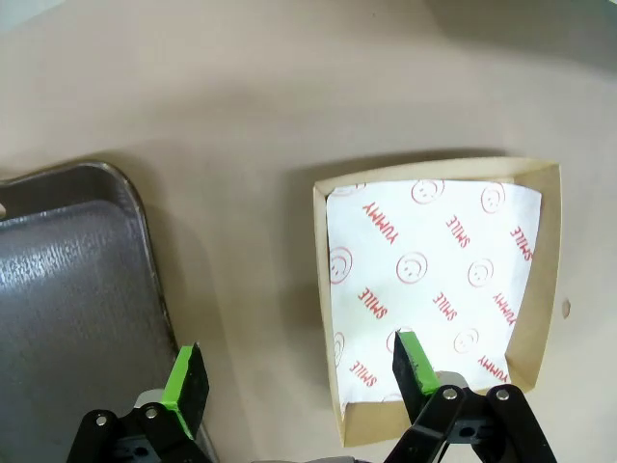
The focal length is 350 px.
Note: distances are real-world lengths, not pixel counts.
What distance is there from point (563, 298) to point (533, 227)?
0.251ft

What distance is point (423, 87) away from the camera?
0.159 m

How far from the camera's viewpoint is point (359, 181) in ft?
0.496

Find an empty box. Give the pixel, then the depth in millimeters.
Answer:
[434,280], 179 millimeters

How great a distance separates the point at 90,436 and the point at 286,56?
0.169 m

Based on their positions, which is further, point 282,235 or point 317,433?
point 317,433

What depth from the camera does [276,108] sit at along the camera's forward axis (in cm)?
15.6

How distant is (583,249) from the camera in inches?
7.47

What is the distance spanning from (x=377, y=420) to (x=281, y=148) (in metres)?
0.158

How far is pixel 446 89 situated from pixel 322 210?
92 millimetres

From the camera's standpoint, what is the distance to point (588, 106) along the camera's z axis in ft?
0.554

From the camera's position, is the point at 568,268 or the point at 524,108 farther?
the point at 568,268

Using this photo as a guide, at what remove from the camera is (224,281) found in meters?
0.171

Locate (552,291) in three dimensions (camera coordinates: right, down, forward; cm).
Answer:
(13.9, 3.2, 16.2)

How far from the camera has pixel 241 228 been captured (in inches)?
6.54

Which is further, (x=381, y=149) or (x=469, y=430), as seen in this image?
(x=381, y=149)

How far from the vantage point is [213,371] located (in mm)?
181

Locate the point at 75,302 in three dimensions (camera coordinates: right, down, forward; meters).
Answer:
(-0.129, 0.037, 0.162)
